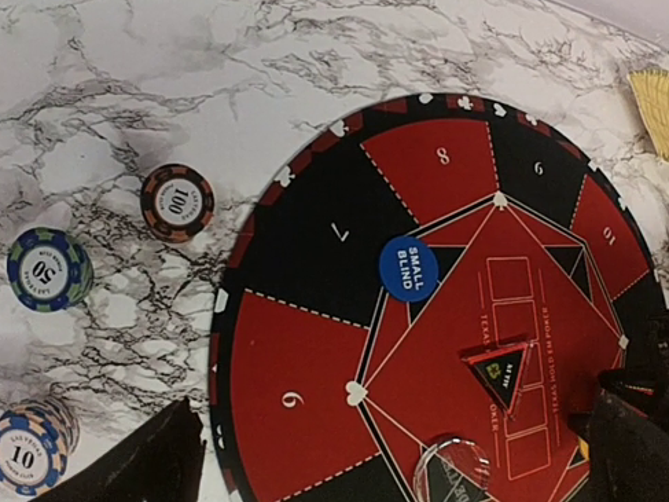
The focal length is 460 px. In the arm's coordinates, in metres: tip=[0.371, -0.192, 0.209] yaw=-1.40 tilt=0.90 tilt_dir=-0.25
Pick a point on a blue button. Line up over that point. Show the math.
Blue button: at (410, 266)
Spot straight below the gripper: (246, 383)
Offset right in the picture: about 0.113 m
Offset up in the picture: about 0.084 m
Picture right, in the arm's axes = (cos(yaw), sin(yaw)) = (cos(-1.40), sin(-1.40)) = (0.170, -0.985)
Picture up, in the arm's axes = (-sin(yaw), cos(yaw)) = (0.985, 0.170)
Move = offset right * picture right + offset up * picture up = 0.113 * (0.170, -0.985) + 0.084 * (0.985, 0.170) = (0.102, -0.097) m
Goal = tip + move = (0.371, -0.192) + (0.102, -0.097) = (0.473, -0.289) m
Length of the move = sqrt(0.102^2 + (-0.097)^2) = 0.141 m
Lined up already (within 0.02 m)? 0.141 >= 0.02, so no
